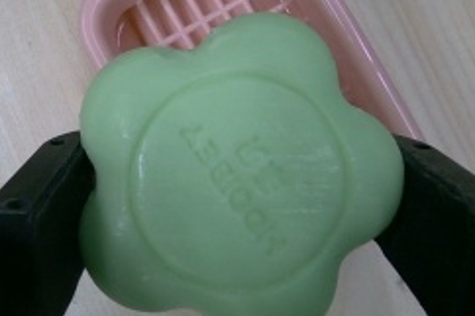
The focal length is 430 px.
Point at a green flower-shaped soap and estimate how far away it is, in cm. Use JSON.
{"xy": [250, 169], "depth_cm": 7.2}
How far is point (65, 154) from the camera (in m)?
0.08
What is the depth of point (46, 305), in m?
0.07
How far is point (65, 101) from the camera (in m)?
0.18
